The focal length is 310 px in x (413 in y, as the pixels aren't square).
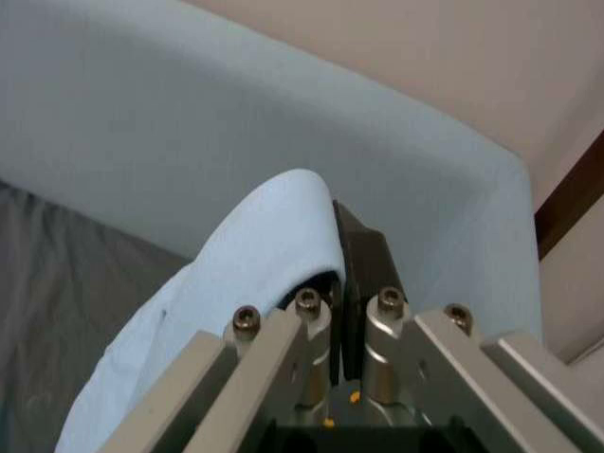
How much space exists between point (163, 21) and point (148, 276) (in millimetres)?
380

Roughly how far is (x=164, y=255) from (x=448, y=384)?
0.732m

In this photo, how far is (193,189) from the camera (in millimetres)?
642

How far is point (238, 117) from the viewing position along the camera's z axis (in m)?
0.553

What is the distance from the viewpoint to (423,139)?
533 millimetres

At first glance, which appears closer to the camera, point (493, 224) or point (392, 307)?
point (392, 307)

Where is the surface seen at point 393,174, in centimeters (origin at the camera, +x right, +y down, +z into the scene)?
(16.4, -6.9, 55.1)

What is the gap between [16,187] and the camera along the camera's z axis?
2.366 ft

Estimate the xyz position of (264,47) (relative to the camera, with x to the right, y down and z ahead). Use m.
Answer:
(-0.067, -0.235, 0.538)

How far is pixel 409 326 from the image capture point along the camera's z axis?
80mm

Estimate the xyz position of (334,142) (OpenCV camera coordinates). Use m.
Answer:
(0.056, -0.111, 0.543)

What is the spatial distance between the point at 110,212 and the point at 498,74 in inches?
33.42

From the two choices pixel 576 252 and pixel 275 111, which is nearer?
pixel 275 111

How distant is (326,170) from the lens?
57.0cm

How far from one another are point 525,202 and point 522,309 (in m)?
0.152

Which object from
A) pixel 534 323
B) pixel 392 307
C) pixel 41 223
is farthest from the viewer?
pixel 41 223

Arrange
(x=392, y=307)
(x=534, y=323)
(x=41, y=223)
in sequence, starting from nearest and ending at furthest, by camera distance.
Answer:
(x=392, y=307), (x=534, y=323), (x=41, y=223)

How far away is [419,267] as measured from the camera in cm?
62.9

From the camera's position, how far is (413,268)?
0.636 m

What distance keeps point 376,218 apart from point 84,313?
567 mm

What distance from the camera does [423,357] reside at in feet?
0.246

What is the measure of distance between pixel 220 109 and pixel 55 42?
1.016 ft

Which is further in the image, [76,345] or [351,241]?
[76,345]
